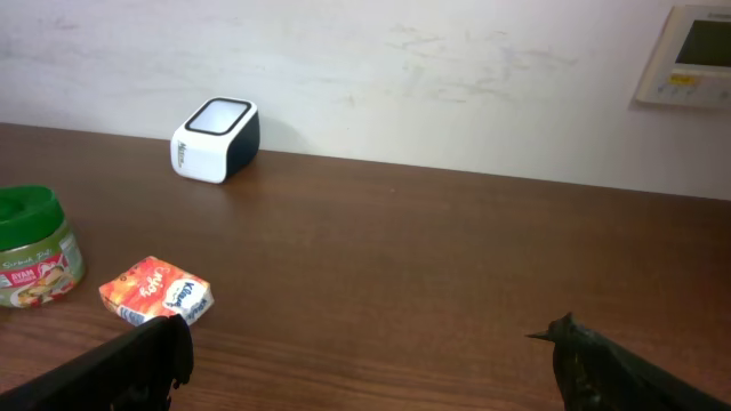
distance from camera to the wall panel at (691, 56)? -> about 491 millimeters
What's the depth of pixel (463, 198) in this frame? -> about 537 millimeters
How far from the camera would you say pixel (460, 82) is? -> about 552 millimeters
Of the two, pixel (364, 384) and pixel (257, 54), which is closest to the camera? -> pixel (364, 384)
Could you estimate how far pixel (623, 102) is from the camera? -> about 538 millimeters
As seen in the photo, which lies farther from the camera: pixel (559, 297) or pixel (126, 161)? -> pixel (126, 161)
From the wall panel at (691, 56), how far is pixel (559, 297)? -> about 399 millimeters
